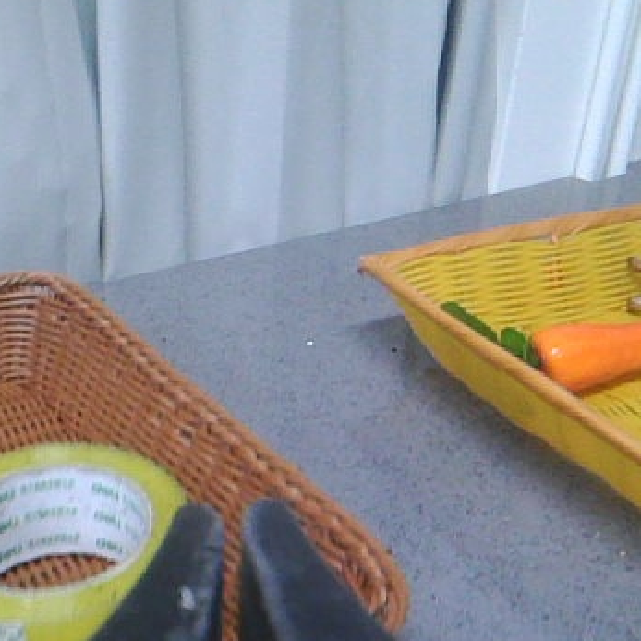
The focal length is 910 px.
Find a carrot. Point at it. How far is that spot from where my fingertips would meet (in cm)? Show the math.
Where the fingertips would meet: at (225, 611), depth ≈ 11.6 cm
Carrot: at (582, 353), depth ≈ 52.0 cm
Ahead = object depth - fingertip depth = 52.0 - 11.6 = 40.4 cm
Right of the fingertips ≈ 20.2 cm
Down from the fingertips ≈ -3.2 cm
Total distance = sqrt(ahead^2 + right^2 + down^2) = sqrt(40.4^2 + 20.2^2 + (-3.2)^2) = 45.3 cm
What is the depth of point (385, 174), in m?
0.814
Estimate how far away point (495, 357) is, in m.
0.468
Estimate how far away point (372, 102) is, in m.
0.780
